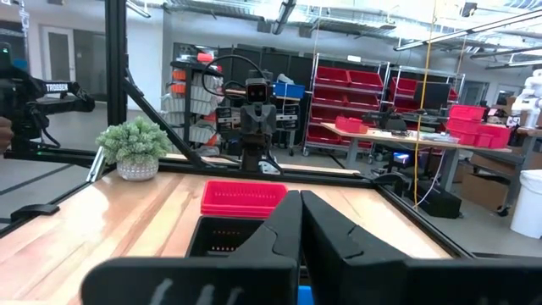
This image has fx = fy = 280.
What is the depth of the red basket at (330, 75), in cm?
468.4
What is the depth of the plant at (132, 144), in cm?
63.0
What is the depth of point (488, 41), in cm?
462.9
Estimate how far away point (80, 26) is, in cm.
425.1
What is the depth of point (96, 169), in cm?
64.1
